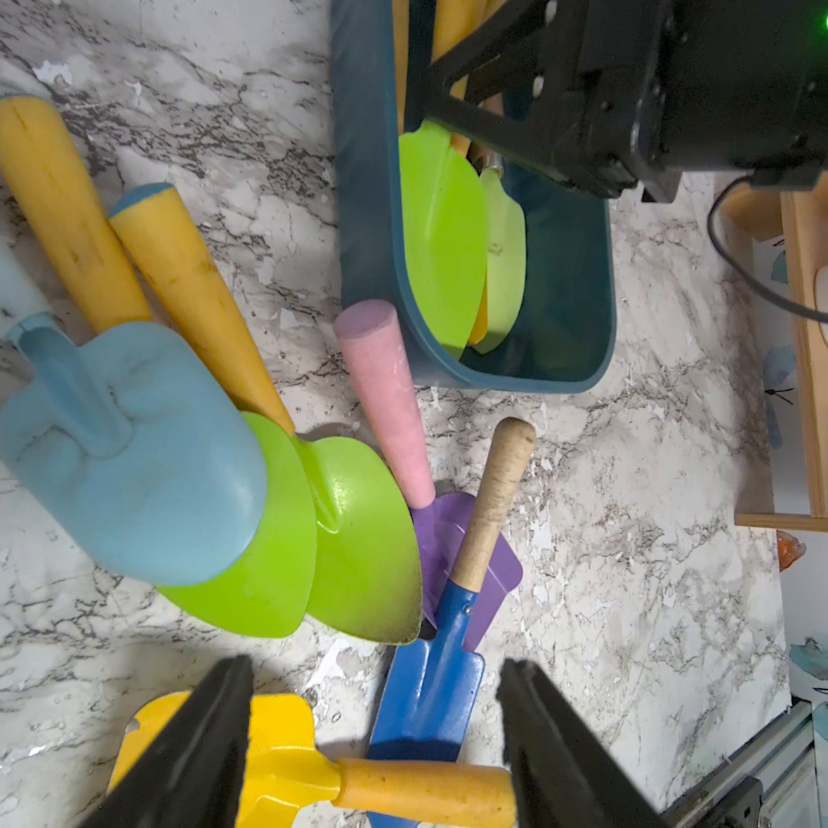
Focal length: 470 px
Input: Splitting the image with a vertical line between the yellow plastic toy shovel near 421,791 and the blue shovel near 122,437, is the blue shovel near 122,437 in the left or right part?
a) right
b) left
Output: b
Input: With x counting up from the image's left edge, would assigning the blue shovel near 122,437's x to the purple shovel near 365,326 by mistake give an x that is too large or too small?
a) too large
b) too small
Output: b
